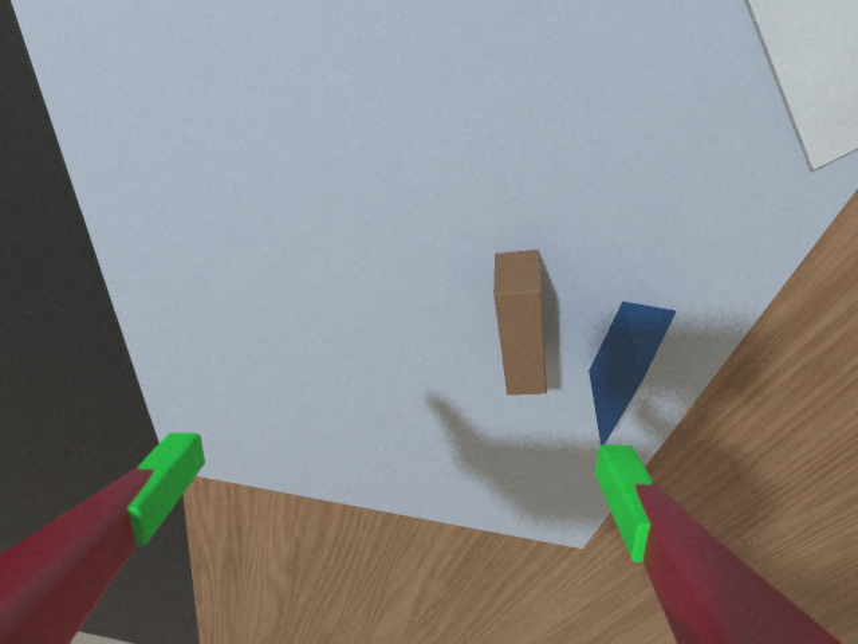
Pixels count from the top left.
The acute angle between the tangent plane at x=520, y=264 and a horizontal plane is 90°.
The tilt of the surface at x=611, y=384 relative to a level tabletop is 90°.
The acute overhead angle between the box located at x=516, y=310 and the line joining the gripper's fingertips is 79°.
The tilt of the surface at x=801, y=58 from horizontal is 0°.
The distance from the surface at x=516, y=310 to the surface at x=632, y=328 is 5.4 centimeters.
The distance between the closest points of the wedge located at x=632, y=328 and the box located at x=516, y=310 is 2.6 centimeters.
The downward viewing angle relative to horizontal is 49°.
